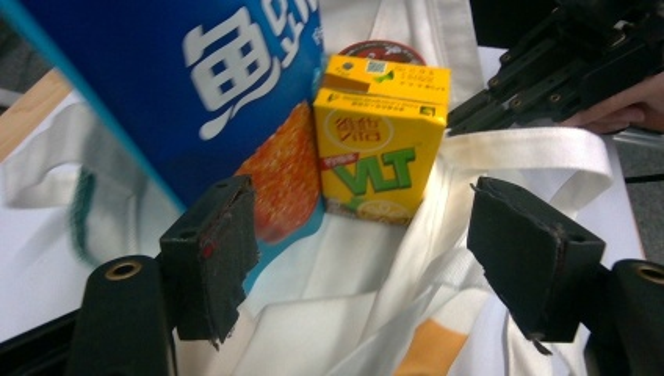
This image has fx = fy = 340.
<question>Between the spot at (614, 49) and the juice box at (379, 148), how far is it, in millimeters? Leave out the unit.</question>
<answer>153</answer>
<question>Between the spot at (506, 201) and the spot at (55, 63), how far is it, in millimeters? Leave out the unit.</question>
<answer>109</answer>
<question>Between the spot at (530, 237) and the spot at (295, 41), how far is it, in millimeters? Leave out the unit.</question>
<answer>127</answer>
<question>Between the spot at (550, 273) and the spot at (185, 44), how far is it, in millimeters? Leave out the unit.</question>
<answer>114</answer>
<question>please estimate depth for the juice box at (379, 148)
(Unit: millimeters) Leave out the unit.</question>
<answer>180</answer>
